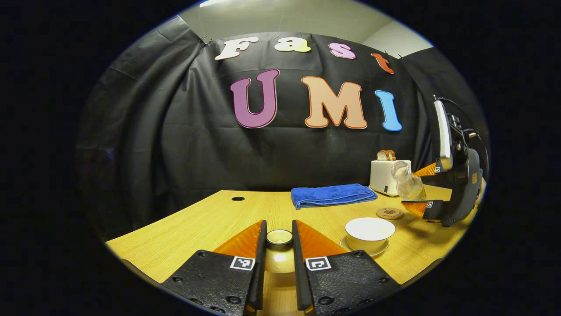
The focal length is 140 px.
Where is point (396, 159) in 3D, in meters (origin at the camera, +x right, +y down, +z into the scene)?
(0.661, -0.013, 0.582)

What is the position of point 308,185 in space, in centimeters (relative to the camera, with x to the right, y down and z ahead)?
(14.4, 13.3, 65.5)

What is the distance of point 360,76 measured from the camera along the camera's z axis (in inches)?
22.62

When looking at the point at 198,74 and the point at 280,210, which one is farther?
the point at 198,74

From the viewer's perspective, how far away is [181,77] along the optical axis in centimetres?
47.0

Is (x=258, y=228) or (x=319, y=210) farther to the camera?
(x=319, y=210)

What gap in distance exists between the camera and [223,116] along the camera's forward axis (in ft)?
2.047

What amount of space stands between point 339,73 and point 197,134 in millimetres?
828

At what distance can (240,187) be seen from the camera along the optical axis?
666mm

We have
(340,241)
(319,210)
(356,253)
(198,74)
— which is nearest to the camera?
(356,253)

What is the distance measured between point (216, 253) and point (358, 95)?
82.5 centimetres

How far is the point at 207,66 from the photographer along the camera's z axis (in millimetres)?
571

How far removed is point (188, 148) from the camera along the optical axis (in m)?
0.559

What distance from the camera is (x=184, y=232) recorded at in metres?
0.225

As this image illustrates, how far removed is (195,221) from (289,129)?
54.5cm

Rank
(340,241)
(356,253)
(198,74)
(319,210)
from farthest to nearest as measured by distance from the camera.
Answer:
(198,74) → (319,210) → (340,241) → (356,253)

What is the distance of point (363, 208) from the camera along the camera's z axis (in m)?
0.373

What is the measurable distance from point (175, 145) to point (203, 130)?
167 mm

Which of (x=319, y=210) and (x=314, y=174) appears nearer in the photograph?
(x=319, y=210)

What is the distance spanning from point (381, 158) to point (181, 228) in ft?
2.547

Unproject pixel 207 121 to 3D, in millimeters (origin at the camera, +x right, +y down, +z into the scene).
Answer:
(-354, -224, 607)

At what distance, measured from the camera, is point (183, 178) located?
541 millimetres

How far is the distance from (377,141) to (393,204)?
0.402 m
